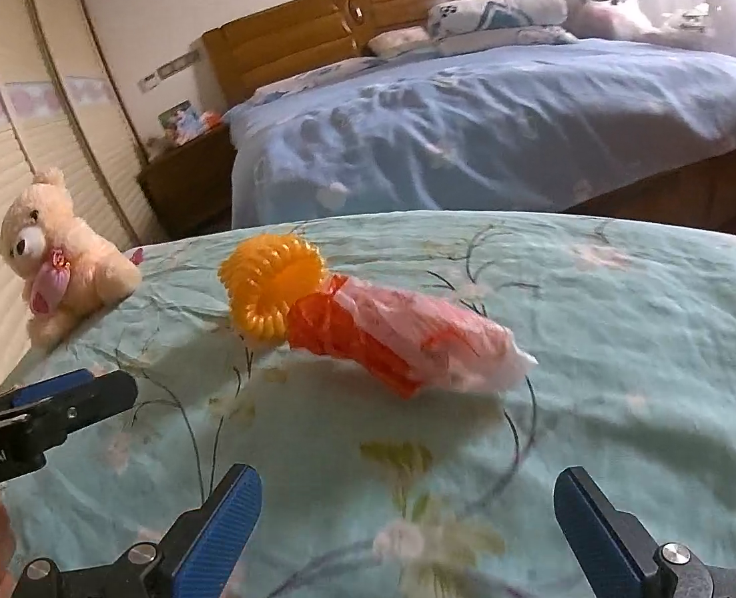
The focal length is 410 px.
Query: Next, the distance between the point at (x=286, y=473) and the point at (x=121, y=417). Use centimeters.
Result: 16.1 centimeters
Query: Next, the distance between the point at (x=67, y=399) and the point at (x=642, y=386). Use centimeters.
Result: 24.6 centimeters
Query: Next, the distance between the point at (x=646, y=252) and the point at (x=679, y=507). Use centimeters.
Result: 16.7 centimeters
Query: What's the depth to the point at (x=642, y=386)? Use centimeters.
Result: 14.6 centimeters
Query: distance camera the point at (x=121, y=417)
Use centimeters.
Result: 25.0 centimeters
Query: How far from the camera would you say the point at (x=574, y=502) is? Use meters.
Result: 0.088 meters
